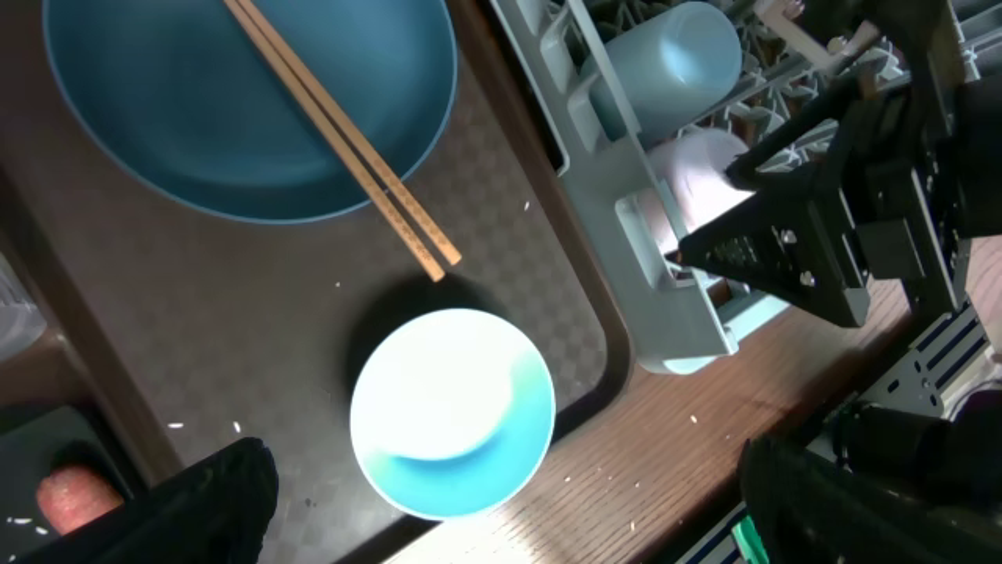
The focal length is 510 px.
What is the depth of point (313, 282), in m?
0.317
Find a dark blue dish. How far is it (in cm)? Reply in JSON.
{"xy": [182, 104], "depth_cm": 29.8}
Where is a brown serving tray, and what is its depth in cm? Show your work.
Location: (224, 315)
Edge pixels: (70, 335), (534, 130)
Size in pixels = √((534 - 70)² + (335 - 130)²) = 507 px
Real size ≈ 30.6 cm
Depth = focal length · real size / size in pixels = 510 · 30.6 / 507 = 30.8 cm
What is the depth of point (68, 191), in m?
0.279
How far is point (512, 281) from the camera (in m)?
0.359
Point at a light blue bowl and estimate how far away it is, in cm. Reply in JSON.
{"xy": [450, 488], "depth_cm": 31.5}
